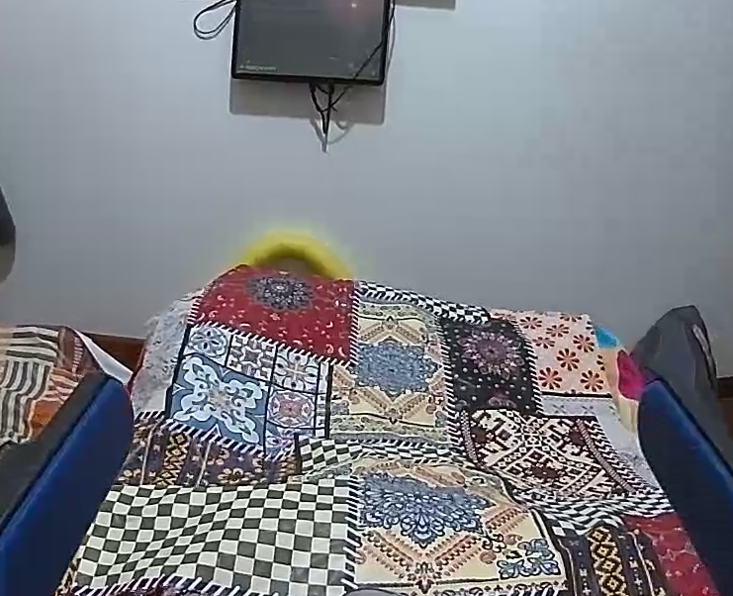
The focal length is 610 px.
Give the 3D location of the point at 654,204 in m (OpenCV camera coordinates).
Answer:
(0.858, -0.258, 1.654)

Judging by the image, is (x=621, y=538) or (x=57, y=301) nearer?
(x=621, y=538)

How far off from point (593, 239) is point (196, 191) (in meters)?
1.137

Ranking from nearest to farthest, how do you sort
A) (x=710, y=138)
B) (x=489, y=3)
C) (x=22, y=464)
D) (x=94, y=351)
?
(x=22, y=464), (x=94, y=351), (x=489, y=3), (x=710, y=138)

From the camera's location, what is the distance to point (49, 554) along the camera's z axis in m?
0.086

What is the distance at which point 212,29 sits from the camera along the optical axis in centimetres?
145.5

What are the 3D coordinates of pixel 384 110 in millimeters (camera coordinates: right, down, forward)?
(46, -491, 1544)

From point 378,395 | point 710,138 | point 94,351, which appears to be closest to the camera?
point 378,395

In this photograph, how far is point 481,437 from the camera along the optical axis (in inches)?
31.61

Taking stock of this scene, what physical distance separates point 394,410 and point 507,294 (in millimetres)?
996

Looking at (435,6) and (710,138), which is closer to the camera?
(435,6)

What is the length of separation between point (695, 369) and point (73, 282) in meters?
1.831

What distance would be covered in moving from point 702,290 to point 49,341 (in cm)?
183.6

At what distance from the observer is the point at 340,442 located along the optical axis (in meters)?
0.706

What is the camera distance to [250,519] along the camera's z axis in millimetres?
487

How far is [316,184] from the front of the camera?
1.608 metres

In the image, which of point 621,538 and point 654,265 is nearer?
point 621,538

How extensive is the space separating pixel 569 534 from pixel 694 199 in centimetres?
150.0

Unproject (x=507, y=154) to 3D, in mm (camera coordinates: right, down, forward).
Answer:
(386, -384, 1593)

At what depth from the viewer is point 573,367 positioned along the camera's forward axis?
36.90 inches

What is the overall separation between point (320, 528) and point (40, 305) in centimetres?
156.0

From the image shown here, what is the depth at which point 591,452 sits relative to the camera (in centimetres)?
78.9

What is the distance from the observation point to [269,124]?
1.547 m
